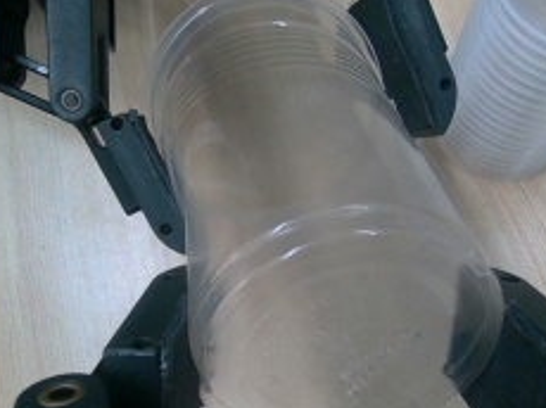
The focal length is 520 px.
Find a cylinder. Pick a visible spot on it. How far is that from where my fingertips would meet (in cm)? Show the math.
Where the fingertips would meet: at (322, 309), depth ~ 11.2 cm
Cylinder: at (347, 300), depth ~ 8.0 cm
Ahead = object depth - fingertip depth = 8.0 - 11.2 = -3.2 cm
Right of the fingertips ~ 0.1 cm
Down from the fingertips ~ -0.3 cm
Straight-line distance = sqrt(ahead**2 + right**2 + down**2) = sqrt((-3.2)**2 + 0.1**2 + (-0.3)**2) = 3.2 cm
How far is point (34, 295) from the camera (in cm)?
25.1
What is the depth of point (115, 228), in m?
0.259
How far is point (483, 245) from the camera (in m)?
0.249
